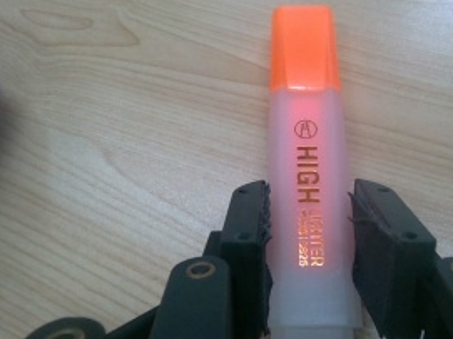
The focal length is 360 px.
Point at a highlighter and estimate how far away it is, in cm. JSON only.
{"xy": [315, 303], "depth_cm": 7.9}
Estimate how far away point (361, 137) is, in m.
0.127
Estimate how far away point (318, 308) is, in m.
0.079
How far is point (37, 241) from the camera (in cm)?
11.7
